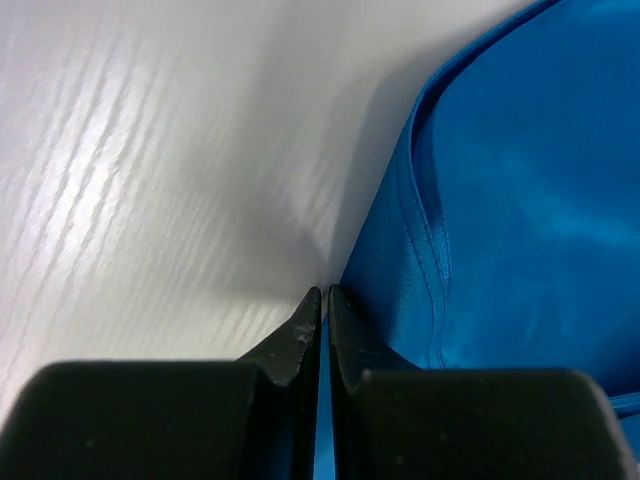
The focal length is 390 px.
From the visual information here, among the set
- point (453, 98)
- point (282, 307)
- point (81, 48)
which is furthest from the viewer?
point (282, 307)

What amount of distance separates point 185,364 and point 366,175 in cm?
10.5

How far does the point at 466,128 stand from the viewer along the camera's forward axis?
125mm

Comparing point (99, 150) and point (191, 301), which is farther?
point (191, 301)

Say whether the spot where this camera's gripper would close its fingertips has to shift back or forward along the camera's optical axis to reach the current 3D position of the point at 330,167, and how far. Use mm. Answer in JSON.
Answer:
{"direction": "back", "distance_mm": 22}

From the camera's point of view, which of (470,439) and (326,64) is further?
(326,64)

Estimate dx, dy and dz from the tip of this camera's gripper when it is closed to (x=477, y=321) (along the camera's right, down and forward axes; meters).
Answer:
(0.064, 0.013, 0.007)

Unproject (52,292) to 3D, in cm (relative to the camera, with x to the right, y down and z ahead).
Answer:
(-8.5, 1.5, 12.1)

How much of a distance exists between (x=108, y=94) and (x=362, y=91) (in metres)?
0.072

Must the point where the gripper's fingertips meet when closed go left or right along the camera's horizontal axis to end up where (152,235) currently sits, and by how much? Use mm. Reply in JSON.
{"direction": "left", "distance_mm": 52}

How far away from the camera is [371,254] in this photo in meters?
0.135

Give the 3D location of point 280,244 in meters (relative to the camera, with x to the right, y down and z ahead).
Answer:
(-0.015, 0.000, 0.134)

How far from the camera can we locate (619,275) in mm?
161

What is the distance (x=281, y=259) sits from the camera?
5.36 inches

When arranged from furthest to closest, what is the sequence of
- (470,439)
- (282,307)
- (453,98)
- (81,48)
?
1. (282,307)
2. (453,98)
3. (81,48)
4. (470,439)

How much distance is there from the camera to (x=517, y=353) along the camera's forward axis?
167 millimetres

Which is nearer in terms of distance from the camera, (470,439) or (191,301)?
(470,439)

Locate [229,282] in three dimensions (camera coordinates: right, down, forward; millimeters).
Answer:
(-32, 13, 135)

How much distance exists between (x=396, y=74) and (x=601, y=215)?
0.321 feet

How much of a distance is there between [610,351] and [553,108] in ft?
0.398

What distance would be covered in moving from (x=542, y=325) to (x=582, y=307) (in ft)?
0.063

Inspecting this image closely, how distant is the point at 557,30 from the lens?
119 millimetres

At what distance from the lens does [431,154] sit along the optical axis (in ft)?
0.417

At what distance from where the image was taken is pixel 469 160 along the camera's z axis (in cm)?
13.0

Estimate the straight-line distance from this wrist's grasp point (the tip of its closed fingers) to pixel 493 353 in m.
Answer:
0.081

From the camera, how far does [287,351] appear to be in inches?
3.32

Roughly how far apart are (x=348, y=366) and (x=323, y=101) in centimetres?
8.0
